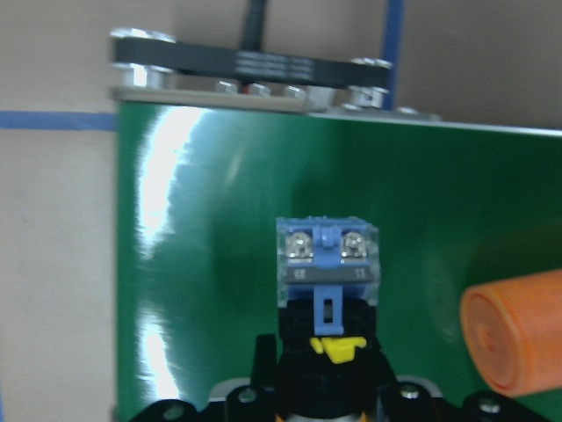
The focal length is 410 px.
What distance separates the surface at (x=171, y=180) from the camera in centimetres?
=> 16.7 cm
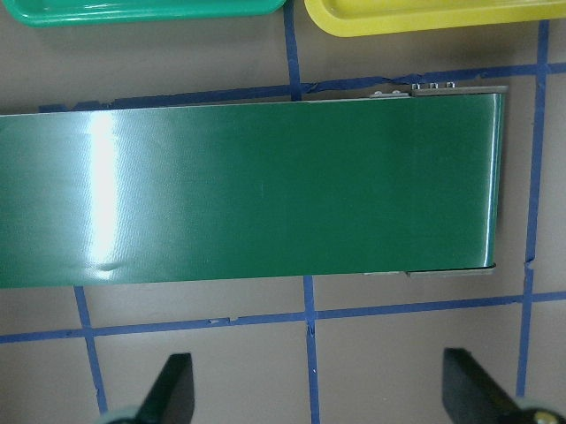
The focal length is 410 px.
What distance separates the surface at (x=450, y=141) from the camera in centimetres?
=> 33.4 cm
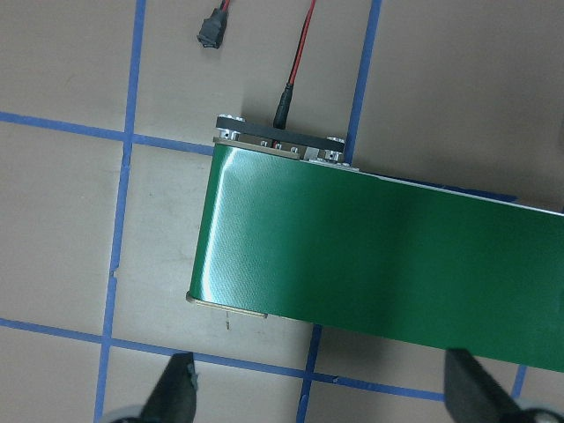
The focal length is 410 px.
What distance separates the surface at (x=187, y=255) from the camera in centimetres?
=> 45.8 cm
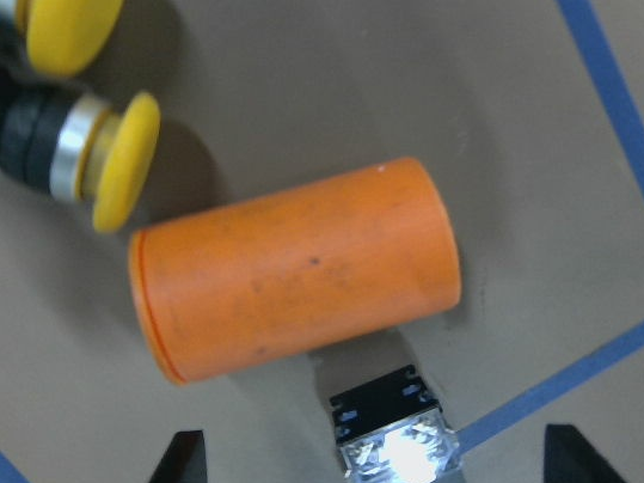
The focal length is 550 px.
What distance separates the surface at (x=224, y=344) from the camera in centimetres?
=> 13.8 cm
